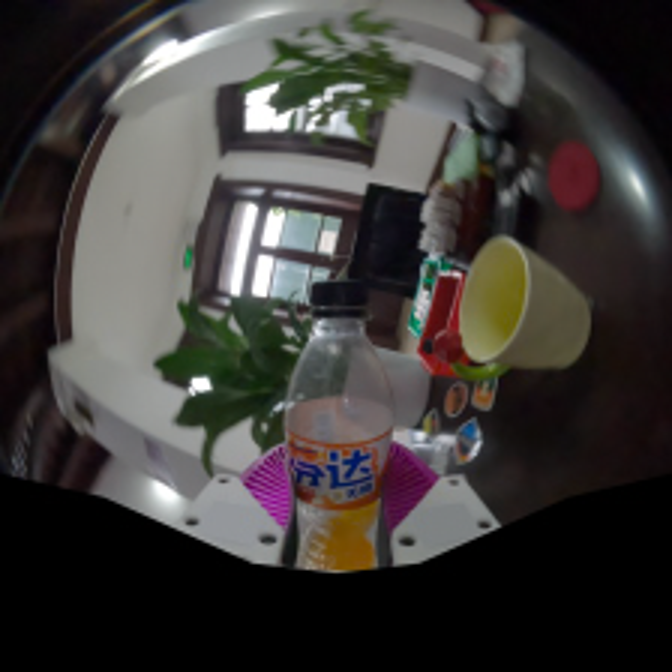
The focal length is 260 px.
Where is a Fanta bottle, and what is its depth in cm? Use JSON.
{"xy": [340, 415], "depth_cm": 9.7}
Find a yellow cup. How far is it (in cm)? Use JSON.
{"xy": [517, 280], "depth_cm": 17.9}
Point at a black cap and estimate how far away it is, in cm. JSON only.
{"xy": [331, 298], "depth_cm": 10.5}
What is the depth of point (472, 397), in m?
0.31
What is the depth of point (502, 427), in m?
0.23
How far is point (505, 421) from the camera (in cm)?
22.7
